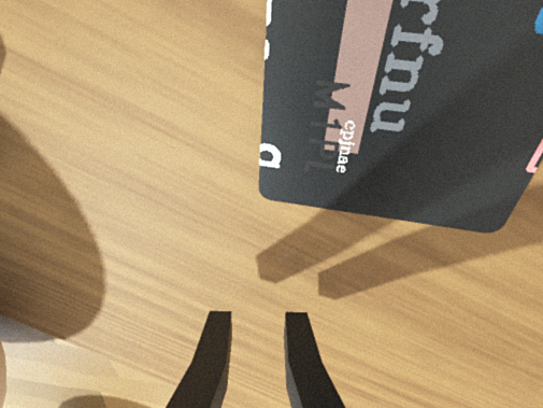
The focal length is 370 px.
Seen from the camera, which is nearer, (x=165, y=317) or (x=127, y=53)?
(x=127, y=53)

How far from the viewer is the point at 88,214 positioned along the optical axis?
0.101m

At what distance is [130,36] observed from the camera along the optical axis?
0.070m

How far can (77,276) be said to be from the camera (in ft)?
0.389

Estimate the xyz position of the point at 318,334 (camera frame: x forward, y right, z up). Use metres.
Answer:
(0.115, 0.015, -0.040)

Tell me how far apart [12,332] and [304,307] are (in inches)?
4.99

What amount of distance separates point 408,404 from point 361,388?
0.017 m

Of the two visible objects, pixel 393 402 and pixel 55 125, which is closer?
pixel 55 125

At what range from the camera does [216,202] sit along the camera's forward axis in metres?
0.091

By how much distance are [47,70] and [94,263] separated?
0.059m

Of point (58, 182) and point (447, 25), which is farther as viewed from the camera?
point (58, 182)

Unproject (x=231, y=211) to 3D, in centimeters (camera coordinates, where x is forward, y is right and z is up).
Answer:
(9.2, -1.0, -0.2)

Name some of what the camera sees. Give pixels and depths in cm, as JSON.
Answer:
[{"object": "card", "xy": [404, 107], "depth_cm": 6.9}]

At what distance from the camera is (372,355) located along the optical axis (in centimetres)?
11.6

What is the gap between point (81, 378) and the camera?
0.167 meters

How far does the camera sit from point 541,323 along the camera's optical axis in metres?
0.096

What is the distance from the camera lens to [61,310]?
0.133 metres

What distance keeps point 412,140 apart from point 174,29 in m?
0.050
